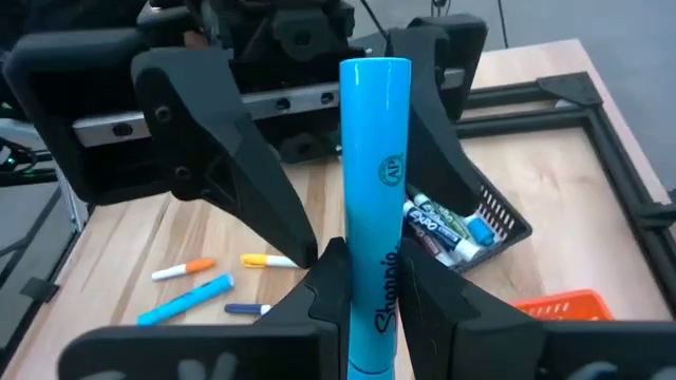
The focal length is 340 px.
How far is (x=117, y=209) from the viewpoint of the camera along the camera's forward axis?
21.17 inches

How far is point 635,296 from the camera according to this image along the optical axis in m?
0.308

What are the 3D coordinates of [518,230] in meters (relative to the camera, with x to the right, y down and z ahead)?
(0.171, 0.038, 0.325)

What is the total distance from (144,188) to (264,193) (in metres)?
0.076

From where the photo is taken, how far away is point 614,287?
316 mm

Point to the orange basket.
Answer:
[567,307]

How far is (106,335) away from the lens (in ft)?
0.116

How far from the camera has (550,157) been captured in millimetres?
410

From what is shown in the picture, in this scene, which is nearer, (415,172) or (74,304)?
(415,172)

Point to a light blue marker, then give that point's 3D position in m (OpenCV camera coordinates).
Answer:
[376, 201], at (0.010, 0.003, 0.091)

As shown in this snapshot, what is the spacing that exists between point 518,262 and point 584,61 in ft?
1.074

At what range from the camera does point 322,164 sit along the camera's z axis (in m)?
0.491

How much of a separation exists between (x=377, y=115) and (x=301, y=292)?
4.6 cm

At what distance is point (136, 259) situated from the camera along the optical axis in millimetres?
470

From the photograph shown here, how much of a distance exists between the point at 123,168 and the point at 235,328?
0.132 meters

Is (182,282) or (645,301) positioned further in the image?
(182,282)

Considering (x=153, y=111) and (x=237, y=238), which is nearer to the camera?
(x=153, y=111)

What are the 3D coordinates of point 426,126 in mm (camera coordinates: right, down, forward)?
(29, -21, 113)

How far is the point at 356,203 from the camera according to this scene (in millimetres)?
93
